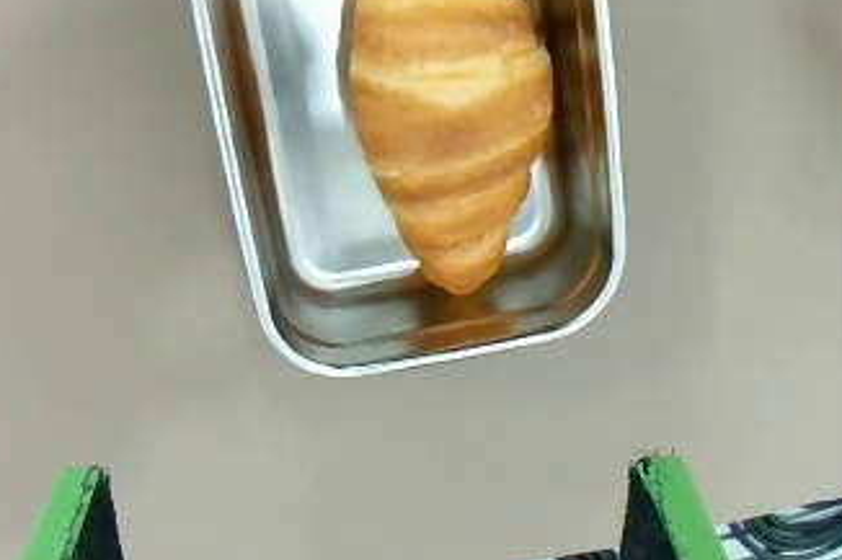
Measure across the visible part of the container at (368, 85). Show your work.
Physical span: about 12.7 cm
Endpoints: (216, 112), (608, 45)
Span in the image = sqrt((608 - 216)^2 + (112 - 45)^2) = 398 px
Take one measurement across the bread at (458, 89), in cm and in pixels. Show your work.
Physical span: about 6.7 cm
Endpoints: (349, 89), (551, 89)
Span in the image = 551 - 349 = 202 px
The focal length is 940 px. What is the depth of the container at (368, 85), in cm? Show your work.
Distance from the camera = focal length * physical span / span in the image = 940 * 12.7 / 398 = 30.0 cm
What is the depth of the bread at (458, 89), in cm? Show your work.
Distance from the camera = focal length * physical span / span in the image = 940 * 6.7 / 202 = 31.2 cm
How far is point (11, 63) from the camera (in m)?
0.328
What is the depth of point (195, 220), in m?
0.354
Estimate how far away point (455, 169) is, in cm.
30.9
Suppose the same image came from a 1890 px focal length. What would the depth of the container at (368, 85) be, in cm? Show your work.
Distance from the camera = focal length * physical span / span in the image = 1890 * 12.7 / 398 = 60.3 cm
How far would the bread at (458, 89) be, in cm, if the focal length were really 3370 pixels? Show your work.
Distance from the camera = focal length * physical span / span in the image = 3370 * 6.7 / 202 = 111.8 cm
